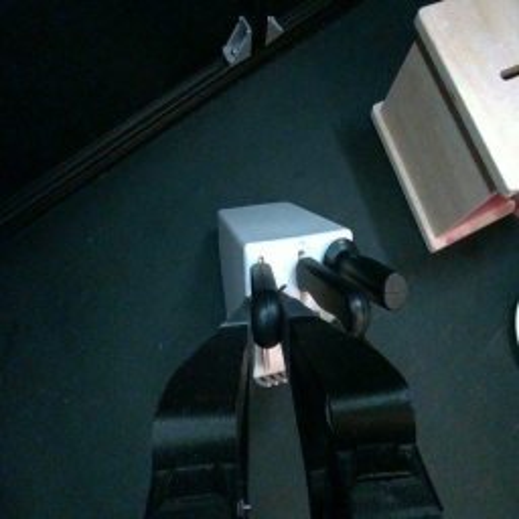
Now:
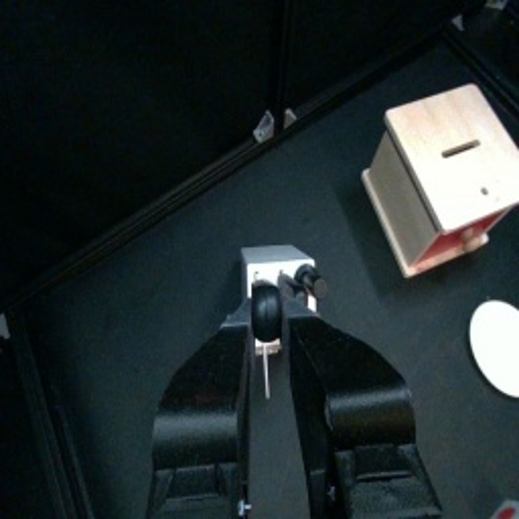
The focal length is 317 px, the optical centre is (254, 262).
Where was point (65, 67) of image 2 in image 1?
out of view
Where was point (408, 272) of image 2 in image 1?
[435, 245]
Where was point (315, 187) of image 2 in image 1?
[309, 129]
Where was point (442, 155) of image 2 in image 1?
[502, 76]
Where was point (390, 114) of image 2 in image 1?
[424, 14]
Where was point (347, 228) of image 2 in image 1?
[354, 185]
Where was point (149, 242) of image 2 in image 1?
[74, 212]
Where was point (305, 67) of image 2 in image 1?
out of view
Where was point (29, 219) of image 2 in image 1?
out of view
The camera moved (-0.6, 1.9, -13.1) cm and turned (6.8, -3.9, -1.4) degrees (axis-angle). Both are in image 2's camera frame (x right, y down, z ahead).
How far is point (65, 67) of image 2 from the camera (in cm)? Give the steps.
Match in image 1: out of view, so can't triangulate
Depth ≈ 28.8 cm
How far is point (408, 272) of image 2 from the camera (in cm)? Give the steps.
Match in image 1: (435, 245)
Lens distortion: small
Without the rotation = (435, 245) rotated by (-6.8, 3.9, 1.4) degrees = (465, 288)
Shift in x = 465 − 408 = 57 px
Pixels from centre = 465 − 254 = 211 px
Depth = (focal length × move right − pixels from centre × move ahead) ÷ shift = (317 × (-0.6) − 211 × (-13.1)) ÷ 57 = (-190.2 − (-2764.1)) ÷ 57 = 2573.9 ÷ 57 = 45.2 cm
